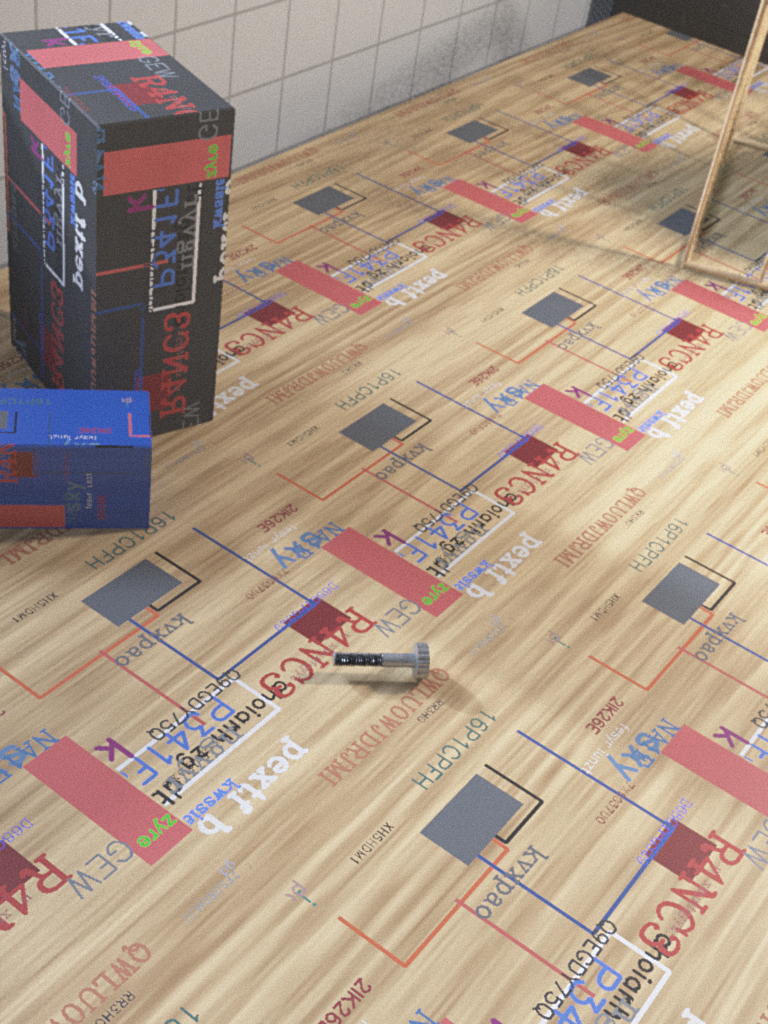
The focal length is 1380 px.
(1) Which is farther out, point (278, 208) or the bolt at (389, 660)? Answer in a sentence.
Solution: Looking at point (278, 208) and the bolt at (389, 660), the one further back is point (278, 208).
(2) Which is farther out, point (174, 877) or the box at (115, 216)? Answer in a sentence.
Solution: Looking at point (174, 877) and the box at (115, 216), the one further back is the box at (115, 216).
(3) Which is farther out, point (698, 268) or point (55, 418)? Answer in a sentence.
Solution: Looking at point (698, 268) and point (55, 418), the one further back is point (698, 268).
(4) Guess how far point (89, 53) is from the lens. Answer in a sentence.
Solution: In this image, the depth of point (89, 53) is roughly 59 centimetres.
